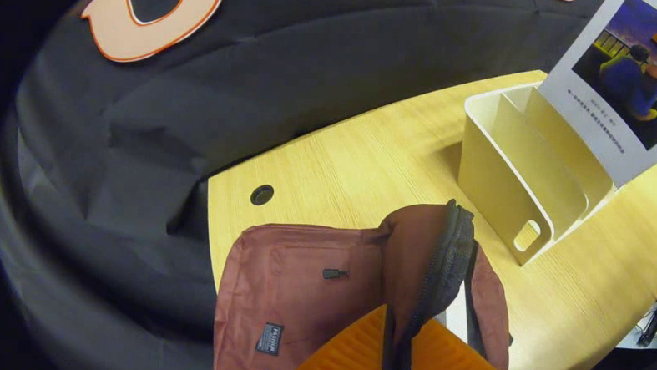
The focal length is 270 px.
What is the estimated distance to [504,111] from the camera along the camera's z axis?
1.109ft

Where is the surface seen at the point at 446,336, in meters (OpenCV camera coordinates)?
(0.048, 0.075, 0.091)

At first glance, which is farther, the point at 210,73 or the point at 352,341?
the point at 210,73

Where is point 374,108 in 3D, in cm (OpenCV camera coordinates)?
(11.0, -22.3, 65.6)

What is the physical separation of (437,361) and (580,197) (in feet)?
1.081

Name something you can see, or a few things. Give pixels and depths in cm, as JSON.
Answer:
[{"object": "reddish schoolbag", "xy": [291, 291], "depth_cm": 32.9}]

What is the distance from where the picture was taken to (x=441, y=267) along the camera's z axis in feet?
0.381

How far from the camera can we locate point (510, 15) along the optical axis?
386 mm

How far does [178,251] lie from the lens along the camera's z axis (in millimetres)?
519

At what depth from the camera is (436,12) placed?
15.34 inches

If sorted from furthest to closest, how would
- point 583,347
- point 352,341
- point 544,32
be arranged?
point 544,32, point 583,347, point 352,341

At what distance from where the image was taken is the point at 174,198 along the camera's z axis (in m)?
0.553

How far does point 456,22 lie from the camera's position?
1.369 ft

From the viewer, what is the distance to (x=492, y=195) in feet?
1.154

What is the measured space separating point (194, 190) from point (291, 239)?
377mm

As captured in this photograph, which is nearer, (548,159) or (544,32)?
(548,159)

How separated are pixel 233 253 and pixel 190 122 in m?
0.315

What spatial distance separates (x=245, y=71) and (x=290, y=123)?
182mm
